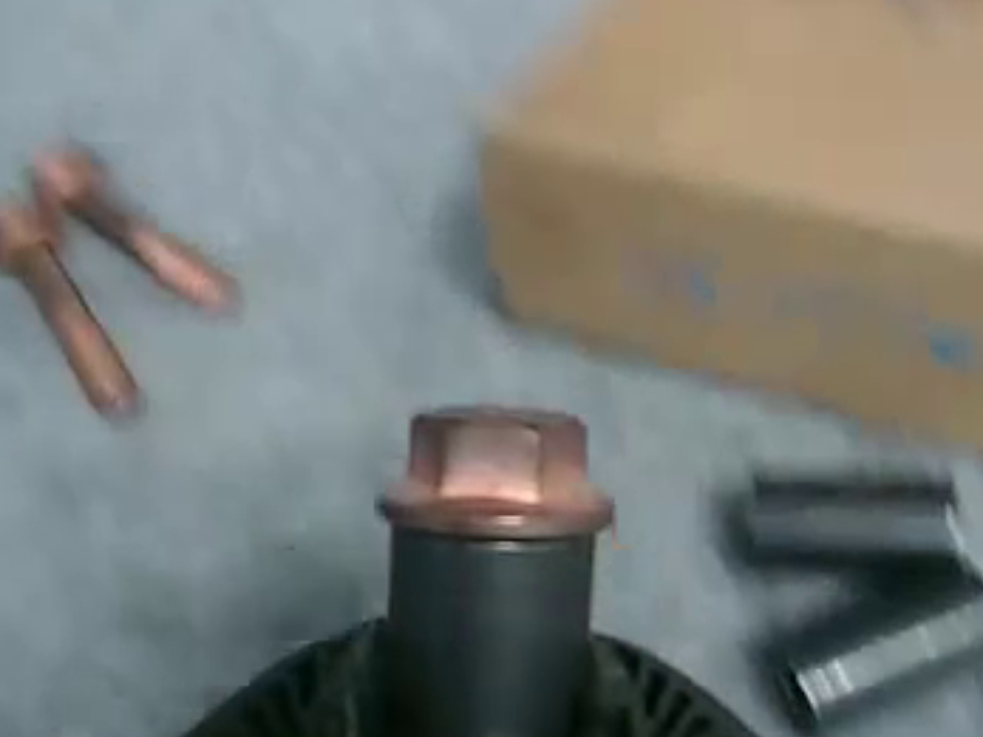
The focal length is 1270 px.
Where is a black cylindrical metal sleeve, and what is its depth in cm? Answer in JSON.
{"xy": [485, 639], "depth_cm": 11.2}
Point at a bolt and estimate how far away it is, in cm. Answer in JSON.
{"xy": [21, 236], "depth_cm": 30.9}
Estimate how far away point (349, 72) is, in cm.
36.6
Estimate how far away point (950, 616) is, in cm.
19.9
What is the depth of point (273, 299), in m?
0.301
